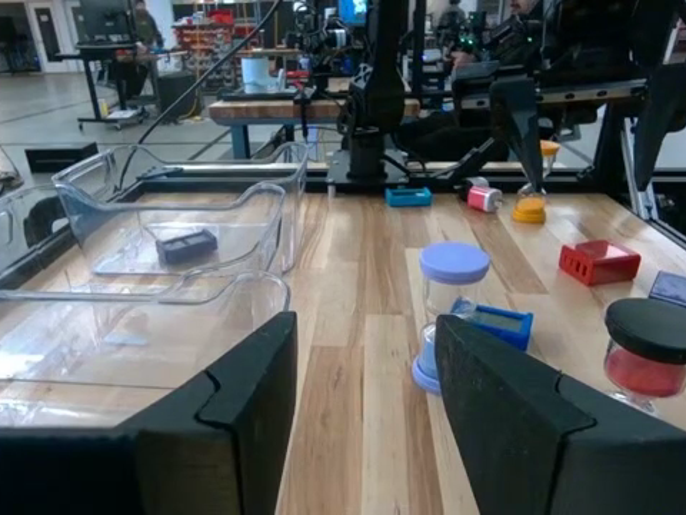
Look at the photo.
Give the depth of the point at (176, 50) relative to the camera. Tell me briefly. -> It's roughly 362.5 cm from the lens.
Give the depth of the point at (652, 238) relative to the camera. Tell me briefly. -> It's roughly 54.5 cm from the lens.
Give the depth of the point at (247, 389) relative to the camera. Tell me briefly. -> It's roughly 6.9 cm from the lens.
